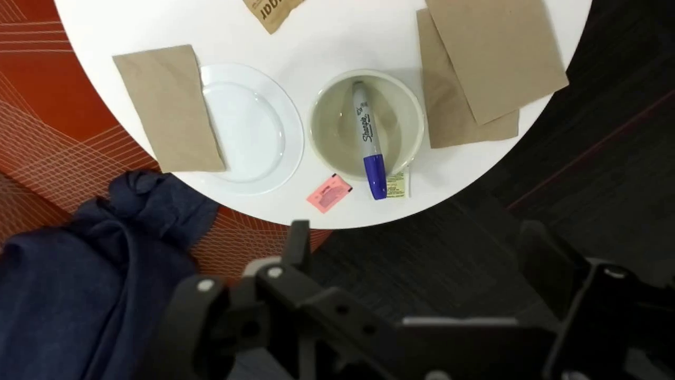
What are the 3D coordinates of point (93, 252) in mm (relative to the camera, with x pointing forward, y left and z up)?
(770, 491, -122)

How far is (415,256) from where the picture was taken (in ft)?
4.718

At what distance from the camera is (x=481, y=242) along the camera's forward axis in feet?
4.553

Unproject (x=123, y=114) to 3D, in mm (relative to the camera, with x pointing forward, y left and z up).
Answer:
(516, 289, 102)

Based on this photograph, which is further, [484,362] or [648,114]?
[648,114]

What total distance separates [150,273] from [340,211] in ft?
1.603

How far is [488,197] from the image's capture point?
4.273 feet

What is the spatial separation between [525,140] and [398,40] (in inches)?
36.19

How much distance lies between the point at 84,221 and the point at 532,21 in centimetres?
94.7

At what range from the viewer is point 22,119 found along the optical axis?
2.717 feet

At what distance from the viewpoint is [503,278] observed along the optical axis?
145.0 centimetres

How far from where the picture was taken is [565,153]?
1214 mm

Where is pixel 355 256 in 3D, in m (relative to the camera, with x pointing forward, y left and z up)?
(1.466, -0.054, -0.249)

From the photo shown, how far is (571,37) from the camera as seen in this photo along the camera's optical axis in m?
0.417

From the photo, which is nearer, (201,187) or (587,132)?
(201,187)

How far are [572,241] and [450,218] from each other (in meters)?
0.436

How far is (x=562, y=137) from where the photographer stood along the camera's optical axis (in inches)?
46.89

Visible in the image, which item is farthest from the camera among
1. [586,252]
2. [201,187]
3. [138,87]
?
[586,252]

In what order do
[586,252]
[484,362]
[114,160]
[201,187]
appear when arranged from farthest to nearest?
[586,252]
[114,160]
[201,187]
[484,362]

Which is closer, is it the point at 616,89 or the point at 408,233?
the point at 616,89

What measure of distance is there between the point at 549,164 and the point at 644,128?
0.900ft

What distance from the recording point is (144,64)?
480 mm

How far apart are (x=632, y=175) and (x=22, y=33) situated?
1627 mm
